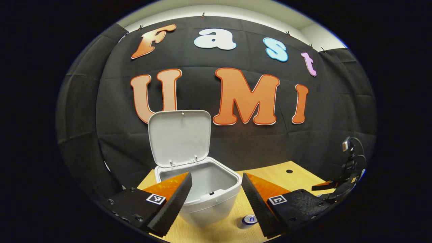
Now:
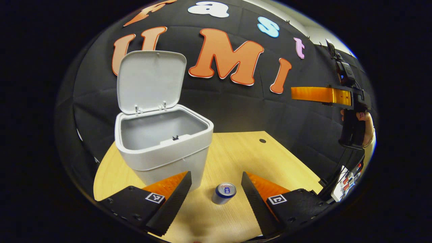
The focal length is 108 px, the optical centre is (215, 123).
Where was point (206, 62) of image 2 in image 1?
[228, 108]
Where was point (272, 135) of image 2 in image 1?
[299, 162]
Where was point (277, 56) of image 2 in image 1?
[293, 83]
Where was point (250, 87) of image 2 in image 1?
[273, 125]
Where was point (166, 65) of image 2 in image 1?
[192, 124]
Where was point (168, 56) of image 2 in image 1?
[193, 114]
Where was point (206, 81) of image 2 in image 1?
[230, 127]
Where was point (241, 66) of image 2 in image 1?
[261, 106]
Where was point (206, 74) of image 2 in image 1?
[229, 121]
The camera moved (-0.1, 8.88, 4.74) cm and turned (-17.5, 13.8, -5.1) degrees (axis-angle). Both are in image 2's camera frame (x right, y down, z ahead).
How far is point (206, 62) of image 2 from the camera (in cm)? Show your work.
Match in image 1: (228, 108)
Lens distortion: too large to triangulate
Depth by eye ≈ 44.9 cm
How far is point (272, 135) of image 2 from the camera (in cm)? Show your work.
Match in image 1: (299, 162)
Lens distortion: too large to triangulate
Depth by eye ≈ 92.3 cm
